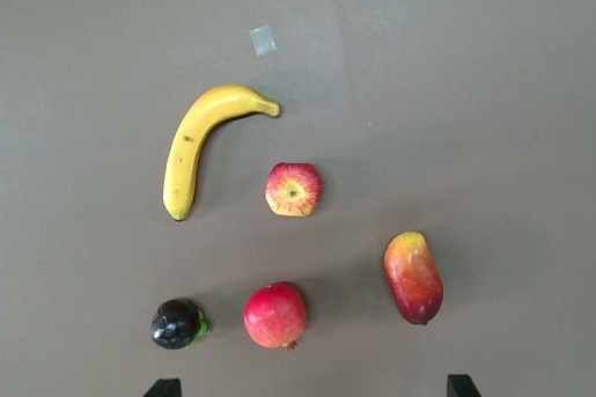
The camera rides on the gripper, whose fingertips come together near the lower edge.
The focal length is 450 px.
(1) Distance of the banana seen at column 225, row 102 from the gripper fingertips? A rough figure will do. Reply in plain English.
Solution: Something like 17 in.
(2) Give the along-axis distance from the fingertip plane to the apple seen at column 294, row 183. A rough figure will do. Reply in plain English.
Solution: About 14 in, forward only.
(3) how far left right up down to get on the apple seen at column 294, row 183
A rough figure will do. Reply in plain English.
Solution: 2 in left and 3 in up should do it.
